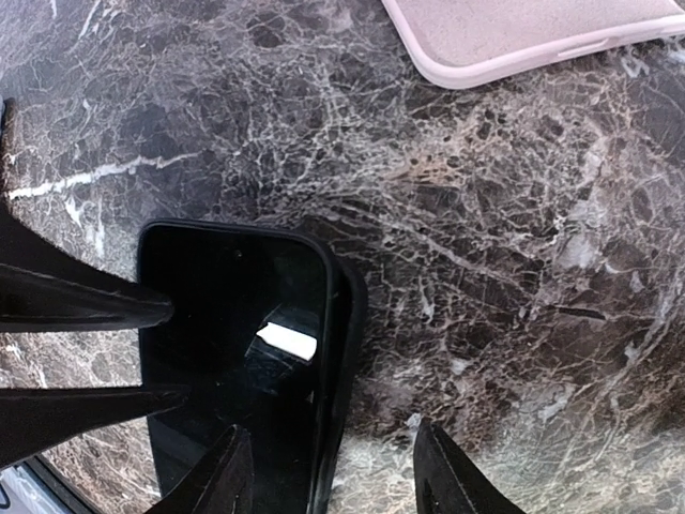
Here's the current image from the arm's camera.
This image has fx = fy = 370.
Input: What's the range from the camera to the surface at 170,86 (cm)? No need to be exact.
Output: roughly 13 cm
Input: How far off is the surface at 16,179 from whoever took this picture (cm)? No need to be exact.
Output: roughly 18 cm
Input: Which is the more faraway one, the surface at 89,443 or the surface at 268,307?
Output: the surface at 89,443
Input: What's the distance to the surface at 416,241 from the camera position (cm)? No need to be exact.
Output: roughly 11 cm
Input: What is the Euclidean distance between the surface at 89,443 and the surface at 170,86 (cm)? No need to be exact.
Output: roughly 21 cm
